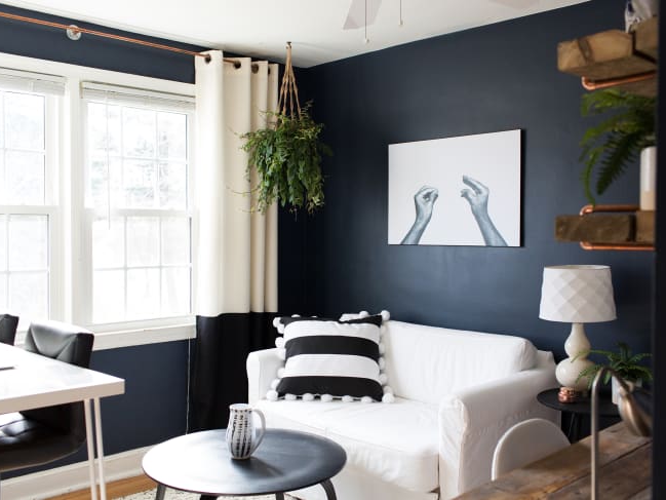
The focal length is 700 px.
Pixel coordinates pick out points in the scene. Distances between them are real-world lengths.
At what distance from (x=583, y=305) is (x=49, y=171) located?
281 cm

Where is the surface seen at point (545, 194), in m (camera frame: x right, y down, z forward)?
(1.08, -0.28, 3.54)

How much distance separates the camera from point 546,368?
3429 mm

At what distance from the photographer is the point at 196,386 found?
4207mm

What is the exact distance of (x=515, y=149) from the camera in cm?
363

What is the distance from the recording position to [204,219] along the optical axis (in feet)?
13.7

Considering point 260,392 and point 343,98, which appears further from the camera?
point 343,98

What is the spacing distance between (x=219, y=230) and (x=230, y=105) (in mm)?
786

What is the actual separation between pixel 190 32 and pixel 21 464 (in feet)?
8.34

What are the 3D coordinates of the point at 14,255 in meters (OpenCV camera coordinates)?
(-1.67, 0.03, 3.65)

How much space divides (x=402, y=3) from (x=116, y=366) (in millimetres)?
2499

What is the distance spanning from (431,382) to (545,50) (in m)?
1.81

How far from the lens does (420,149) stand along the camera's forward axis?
13.4 ft

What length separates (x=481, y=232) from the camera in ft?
12.4

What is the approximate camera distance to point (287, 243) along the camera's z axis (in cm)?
479

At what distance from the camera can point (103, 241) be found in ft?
13.0

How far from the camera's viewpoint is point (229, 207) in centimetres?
426

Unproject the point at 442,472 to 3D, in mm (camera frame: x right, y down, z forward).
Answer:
(459, 931, 2911)

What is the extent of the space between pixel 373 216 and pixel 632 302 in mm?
1704

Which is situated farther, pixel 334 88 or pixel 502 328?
pixel 334 88
